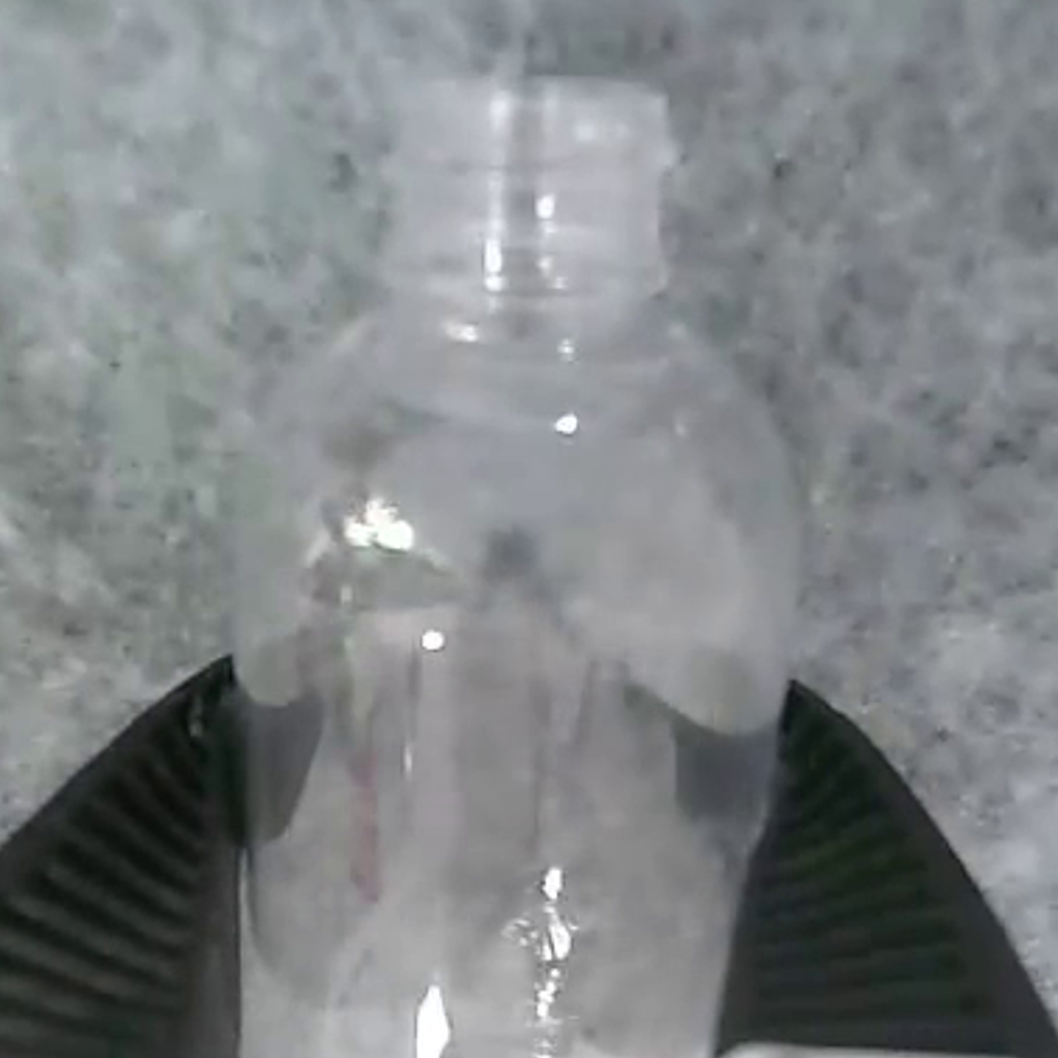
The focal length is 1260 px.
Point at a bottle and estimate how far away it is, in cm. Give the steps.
Position in the image: (519, 522)
Opposite edges: (236, 614), (790, 614)
Apparent span = 790 - 236 = 554 px
True span ≈ 5.4 cm
Distance = focal length × true span / apparent span = 1260 × 5.4 / 554 = 12.3 cm
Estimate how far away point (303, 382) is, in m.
0.115
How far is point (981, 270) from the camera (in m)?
0.121
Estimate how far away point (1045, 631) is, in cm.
13.5
